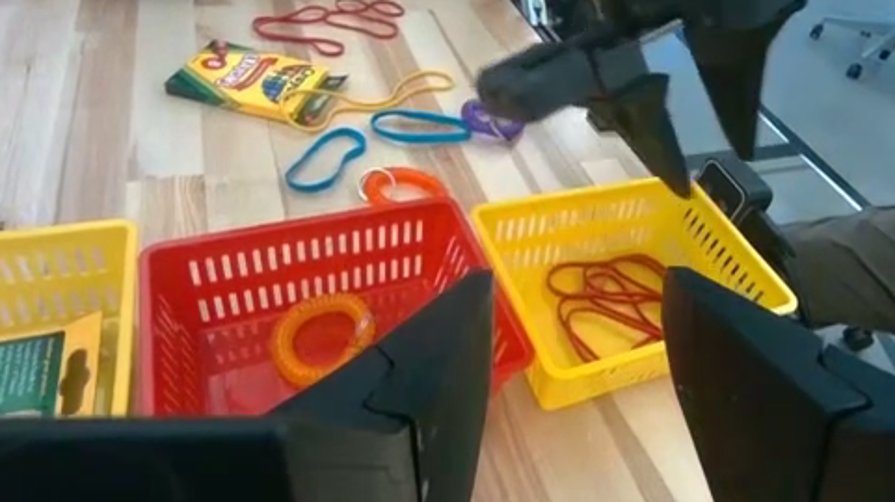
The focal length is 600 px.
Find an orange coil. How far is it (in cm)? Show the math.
Position in the image: (293, 322)
Edges: (276, 363), (364, 305)
Apparent size = √((364 − 276)² + (363 − 305)²) = 105 px
Real size ≈ 5.0 cm
Distance = focal length × real size / apparent size = 600 × 5.0 / 105 = 28.6 cm
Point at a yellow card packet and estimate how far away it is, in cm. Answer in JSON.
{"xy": [8, 376], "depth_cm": 25.9}
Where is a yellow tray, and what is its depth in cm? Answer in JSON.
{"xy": [598, 222], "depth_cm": 37.9}
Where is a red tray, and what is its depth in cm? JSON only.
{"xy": [387, 255], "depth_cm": 33.6}
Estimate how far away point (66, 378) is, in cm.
26.2
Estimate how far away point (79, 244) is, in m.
0.274
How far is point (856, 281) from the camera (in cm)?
78.9
